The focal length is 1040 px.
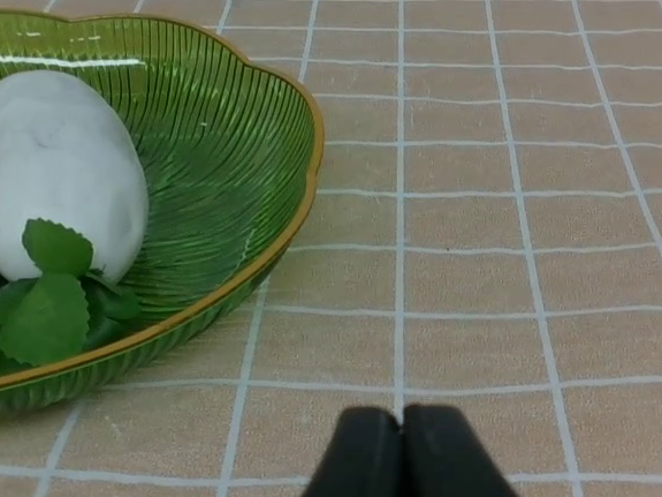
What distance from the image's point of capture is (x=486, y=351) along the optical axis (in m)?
0.35

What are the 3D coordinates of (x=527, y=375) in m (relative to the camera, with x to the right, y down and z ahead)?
(0.065, 0.042, 0.342)

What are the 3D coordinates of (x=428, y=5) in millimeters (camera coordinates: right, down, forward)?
(56, -140, 594)

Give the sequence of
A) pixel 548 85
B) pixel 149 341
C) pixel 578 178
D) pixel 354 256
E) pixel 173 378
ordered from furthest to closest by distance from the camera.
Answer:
1. pixel 548 85
2. pixel 578 178
3. pixel 354 256
4. pixel 173 378
5. pixel 149 341

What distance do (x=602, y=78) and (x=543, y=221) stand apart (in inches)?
5.35

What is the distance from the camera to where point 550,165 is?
45.1 centimetres

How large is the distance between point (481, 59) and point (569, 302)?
0.20 metres

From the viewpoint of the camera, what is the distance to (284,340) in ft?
1.17

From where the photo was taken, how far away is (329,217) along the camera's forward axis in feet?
1.36

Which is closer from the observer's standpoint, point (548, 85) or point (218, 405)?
point (218, 405)

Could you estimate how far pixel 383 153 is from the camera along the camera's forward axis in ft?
1.50

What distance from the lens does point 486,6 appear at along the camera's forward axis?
0.59 m

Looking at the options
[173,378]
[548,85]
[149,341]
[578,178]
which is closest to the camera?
[149,341]

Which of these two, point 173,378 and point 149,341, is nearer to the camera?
point 149,341

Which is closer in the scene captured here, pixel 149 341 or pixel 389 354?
pixel 149 341

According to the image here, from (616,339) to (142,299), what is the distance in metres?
0.17

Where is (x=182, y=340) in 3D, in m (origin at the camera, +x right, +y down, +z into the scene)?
(-0.045, 0.028, 0.323)

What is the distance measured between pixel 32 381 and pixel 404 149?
221 mm

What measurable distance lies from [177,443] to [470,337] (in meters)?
0.11

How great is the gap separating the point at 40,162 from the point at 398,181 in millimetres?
154

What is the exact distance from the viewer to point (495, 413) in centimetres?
32.8

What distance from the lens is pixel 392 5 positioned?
1.948 ft

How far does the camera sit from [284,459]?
1.025 feet
